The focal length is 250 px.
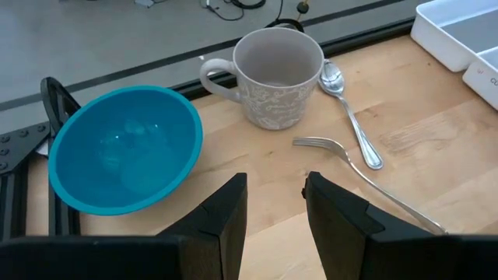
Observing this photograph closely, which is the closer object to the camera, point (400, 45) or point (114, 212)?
point (114, 212)

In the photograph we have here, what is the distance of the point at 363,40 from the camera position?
418 millimetres

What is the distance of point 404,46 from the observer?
1.401 ft

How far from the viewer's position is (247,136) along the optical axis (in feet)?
1.11

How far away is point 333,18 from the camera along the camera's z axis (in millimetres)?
1885

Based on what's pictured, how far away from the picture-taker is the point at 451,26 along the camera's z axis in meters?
0.45

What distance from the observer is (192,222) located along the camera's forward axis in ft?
0.21

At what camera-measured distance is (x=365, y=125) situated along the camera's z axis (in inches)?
13.60

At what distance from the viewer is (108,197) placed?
26.5 cm

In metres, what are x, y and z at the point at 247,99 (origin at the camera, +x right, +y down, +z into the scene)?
(-0.004, -0.051, 0.303)

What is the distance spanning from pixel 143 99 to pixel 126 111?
0.03m

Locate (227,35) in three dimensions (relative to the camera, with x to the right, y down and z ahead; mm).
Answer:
(-167, -762, 1790)

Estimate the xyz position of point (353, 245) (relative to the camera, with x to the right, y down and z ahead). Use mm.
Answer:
(26, 27, 64)

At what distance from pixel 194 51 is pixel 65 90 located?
144.9cm

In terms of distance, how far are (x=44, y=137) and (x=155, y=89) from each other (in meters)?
0.16

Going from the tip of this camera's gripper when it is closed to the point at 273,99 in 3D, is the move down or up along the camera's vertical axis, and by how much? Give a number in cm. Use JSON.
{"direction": "up", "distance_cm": 6.6}

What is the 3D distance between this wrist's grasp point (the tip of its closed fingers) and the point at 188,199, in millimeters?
207

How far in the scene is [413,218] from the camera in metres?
0.28

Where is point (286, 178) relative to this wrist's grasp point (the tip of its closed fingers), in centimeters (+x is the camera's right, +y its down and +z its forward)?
(3.3, 2.5, 19.7)

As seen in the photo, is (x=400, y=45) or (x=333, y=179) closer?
(x=333, y=179)

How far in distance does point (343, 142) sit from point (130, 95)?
27.1 cm

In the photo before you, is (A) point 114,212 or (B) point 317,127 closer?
(A) point 114,212

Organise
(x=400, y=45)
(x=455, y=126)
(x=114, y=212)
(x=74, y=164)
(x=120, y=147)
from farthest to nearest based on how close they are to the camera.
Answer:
(x=400, y=45) > (x=455, y=126) > (x=120, y=147) > (x=74, y=164) > (x=114, y=212)

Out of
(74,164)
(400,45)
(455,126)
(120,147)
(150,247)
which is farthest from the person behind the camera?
(400,45)

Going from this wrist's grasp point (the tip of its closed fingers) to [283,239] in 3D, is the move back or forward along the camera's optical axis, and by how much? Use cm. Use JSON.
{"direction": "forward", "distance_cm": 16.0}

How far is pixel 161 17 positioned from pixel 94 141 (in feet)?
6.42

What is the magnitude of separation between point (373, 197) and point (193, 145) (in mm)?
215
